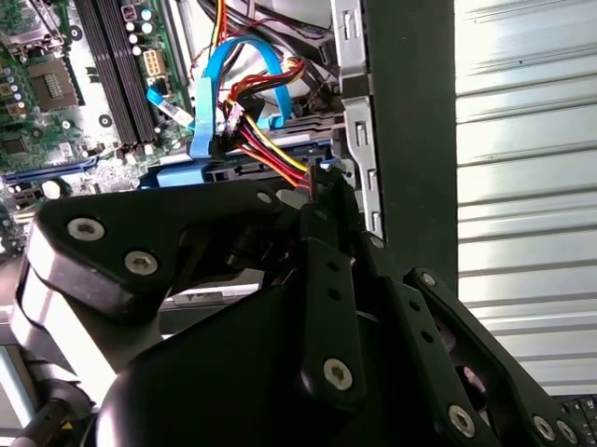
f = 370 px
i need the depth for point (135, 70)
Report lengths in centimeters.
Looks like 31.9 cm.
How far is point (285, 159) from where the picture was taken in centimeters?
Roughly 16.4 cm.
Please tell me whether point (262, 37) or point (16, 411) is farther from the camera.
point (16, 411)
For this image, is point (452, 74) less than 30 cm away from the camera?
Yep
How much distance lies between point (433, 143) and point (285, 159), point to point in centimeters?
approx 6.8 cm
